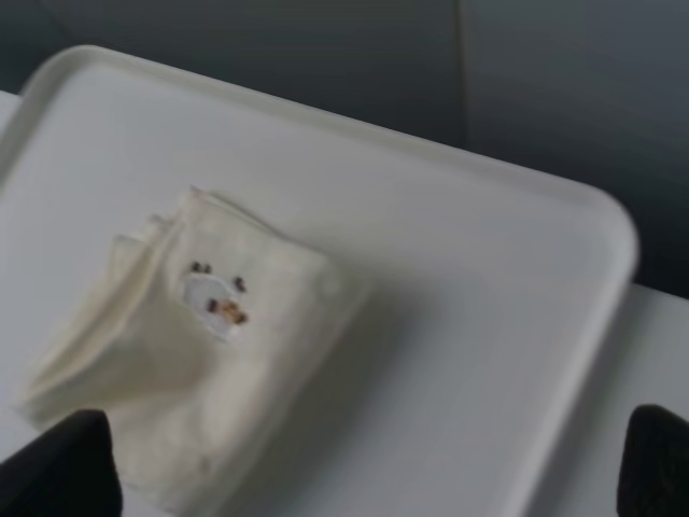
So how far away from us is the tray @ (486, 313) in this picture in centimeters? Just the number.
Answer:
32.5
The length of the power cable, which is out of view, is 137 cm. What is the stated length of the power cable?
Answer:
The power cable is stated to be 137 cm long.
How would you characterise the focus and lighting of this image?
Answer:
Slightly blurry, with dim lighting.
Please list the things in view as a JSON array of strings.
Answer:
["cream-coloured cloth", "white tray", "white surface", "dark grey panels", "black gripper fingers"]
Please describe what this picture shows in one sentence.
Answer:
A crumpled cream-coloured cloth with a small embroidered or printed design lies on a white tray with rounded corners, with dark gripper fingers visible at the lower edges of the view.
